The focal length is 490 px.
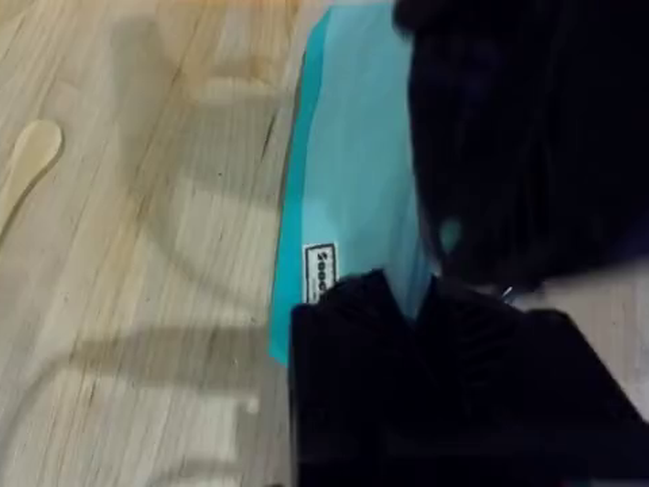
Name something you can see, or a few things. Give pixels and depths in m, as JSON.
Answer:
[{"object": "wooden spoon", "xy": [7, 203], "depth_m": 0.263}]

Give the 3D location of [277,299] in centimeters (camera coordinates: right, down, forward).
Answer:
(-2.4, 2.9, 25.1)

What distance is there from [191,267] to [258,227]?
0.145 ft

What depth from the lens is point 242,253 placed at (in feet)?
0.904

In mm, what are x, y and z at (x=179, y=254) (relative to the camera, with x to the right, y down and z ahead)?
(-82, 6, 271)

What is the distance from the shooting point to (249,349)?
26.1 cm

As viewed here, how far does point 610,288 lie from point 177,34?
0.304m

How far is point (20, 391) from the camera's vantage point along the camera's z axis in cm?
24.0

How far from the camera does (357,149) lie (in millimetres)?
225

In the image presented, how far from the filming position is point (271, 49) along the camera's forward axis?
1.036 ft

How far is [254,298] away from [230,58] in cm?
15.5

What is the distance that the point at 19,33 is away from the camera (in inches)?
11.71

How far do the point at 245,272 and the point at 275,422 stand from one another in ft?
0.267

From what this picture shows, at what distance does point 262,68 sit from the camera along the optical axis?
1.021ft

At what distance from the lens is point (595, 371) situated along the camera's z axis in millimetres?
112

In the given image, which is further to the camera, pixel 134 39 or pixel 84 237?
pixel 134 39

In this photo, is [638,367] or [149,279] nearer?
[149,279]
